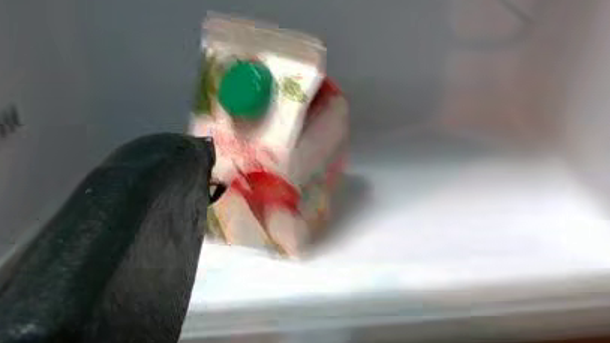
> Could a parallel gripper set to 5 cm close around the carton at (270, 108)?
Nope
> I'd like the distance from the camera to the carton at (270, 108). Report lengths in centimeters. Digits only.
30
